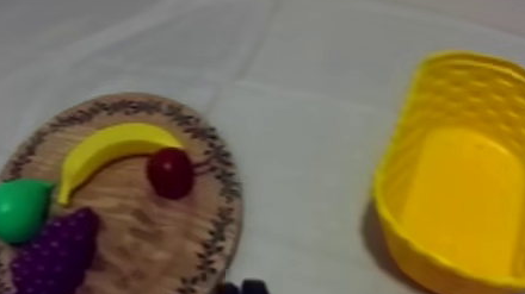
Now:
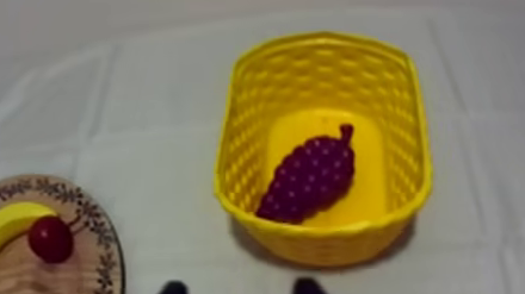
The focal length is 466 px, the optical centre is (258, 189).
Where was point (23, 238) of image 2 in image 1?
[137, 160]
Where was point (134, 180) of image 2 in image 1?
[274, 140]
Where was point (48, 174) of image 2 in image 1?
[182, 103]
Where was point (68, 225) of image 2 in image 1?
[194, 165]
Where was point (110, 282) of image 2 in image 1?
[222, 238]
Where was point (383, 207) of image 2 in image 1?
[510, 258]
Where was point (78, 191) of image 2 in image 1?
[211, 131]
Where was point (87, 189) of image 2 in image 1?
[222, 133]
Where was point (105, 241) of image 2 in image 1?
[229, 194]
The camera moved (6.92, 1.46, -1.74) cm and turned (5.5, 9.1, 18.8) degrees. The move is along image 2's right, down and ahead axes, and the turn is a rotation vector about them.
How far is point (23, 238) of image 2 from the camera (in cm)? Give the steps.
In image 1: (137, 160)
Lens distortion: too large to triangulate
Depth by eye ~ 48.9 cm
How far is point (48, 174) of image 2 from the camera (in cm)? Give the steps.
In image 1: (182, 103)
Lens distortion: too large to triangulate
Depth by eye ~ 53.3 cm
